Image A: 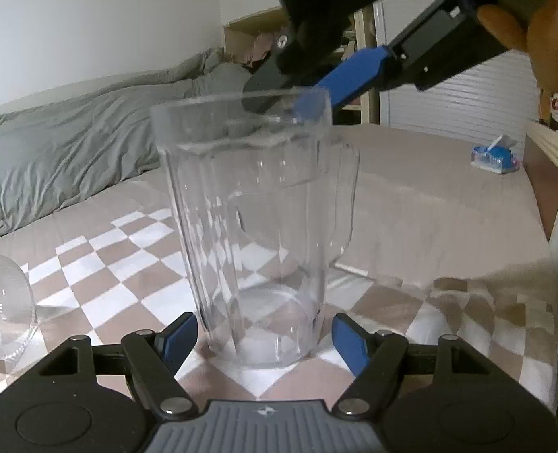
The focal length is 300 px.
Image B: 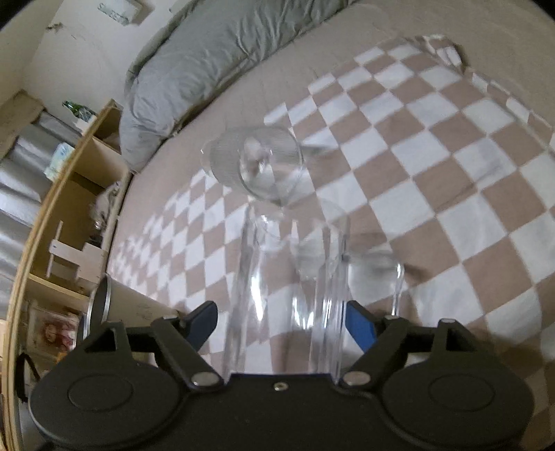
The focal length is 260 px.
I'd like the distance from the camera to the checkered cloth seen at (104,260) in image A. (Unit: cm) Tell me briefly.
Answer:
About 24.8 centimeters from the camera.
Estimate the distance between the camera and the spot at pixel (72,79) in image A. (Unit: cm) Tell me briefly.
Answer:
Somewhere near 92.9 centimeters.
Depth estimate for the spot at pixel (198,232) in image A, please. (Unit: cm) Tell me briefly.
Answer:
Its depth is about 11.5 centimeters.
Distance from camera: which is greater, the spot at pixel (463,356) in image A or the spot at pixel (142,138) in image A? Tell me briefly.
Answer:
The spot at pixel (142,138) in image A, I'd say.
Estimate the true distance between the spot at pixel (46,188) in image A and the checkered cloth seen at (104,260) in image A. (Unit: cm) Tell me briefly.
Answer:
Somewhere around 66.4 centimeters.
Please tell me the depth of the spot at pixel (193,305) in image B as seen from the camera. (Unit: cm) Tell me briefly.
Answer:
It's about 28.8 centimeters away.
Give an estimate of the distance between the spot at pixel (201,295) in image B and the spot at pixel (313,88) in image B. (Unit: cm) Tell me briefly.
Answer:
About 30.1 centimeters, straight-line.
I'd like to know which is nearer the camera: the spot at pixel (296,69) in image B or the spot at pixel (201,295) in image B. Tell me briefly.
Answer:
Should be the spot at pixel (201,295) in image B.
